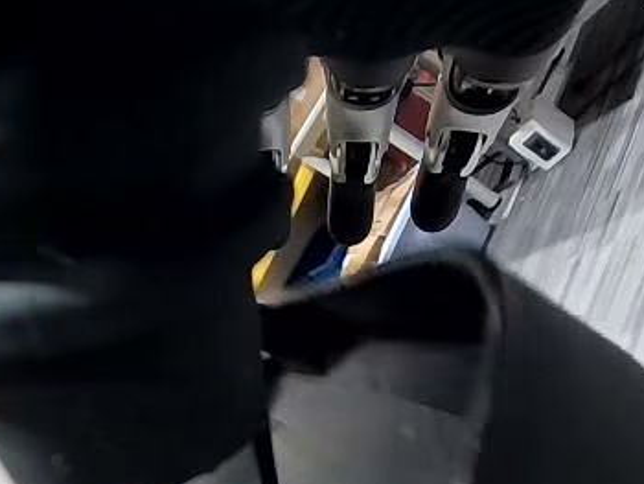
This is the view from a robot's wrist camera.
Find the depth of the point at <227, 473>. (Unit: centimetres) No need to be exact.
6

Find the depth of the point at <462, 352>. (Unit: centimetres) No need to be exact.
13

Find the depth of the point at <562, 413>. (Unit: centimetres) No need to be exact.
9

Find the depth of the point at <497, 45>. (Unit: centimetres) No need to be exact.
9

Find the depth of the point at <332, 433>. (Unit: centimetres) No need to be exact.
13

